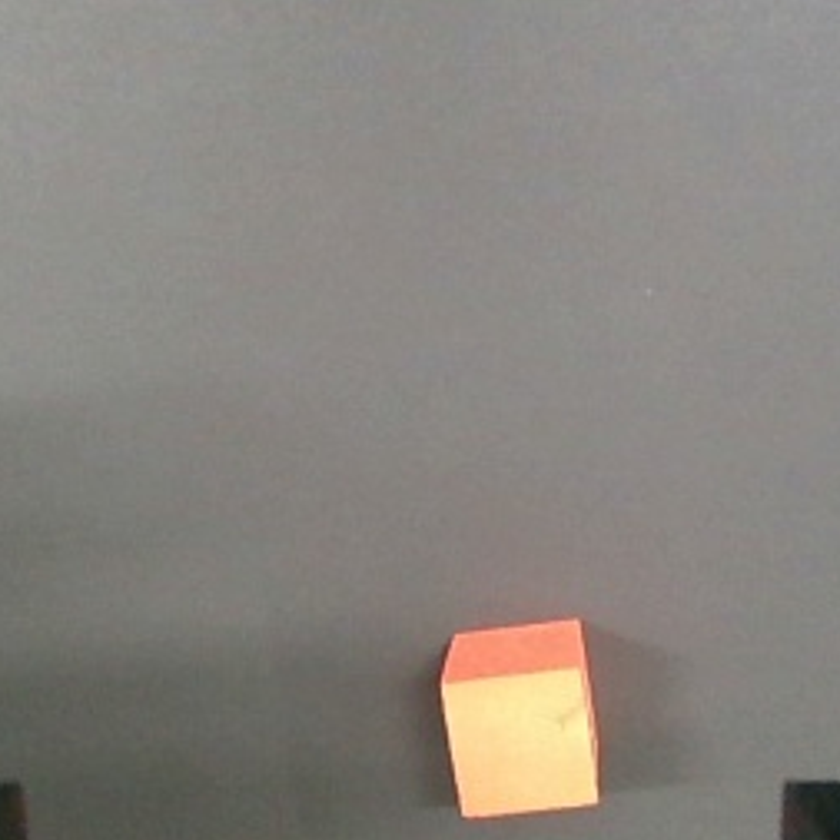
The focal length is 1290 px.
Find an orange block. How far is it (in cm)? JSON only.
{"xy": [516, 702], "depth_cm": 54.5}
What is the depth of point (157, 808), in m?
0.631
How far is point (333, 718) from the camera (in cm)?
61.6
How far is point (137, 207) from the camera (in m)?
0.587
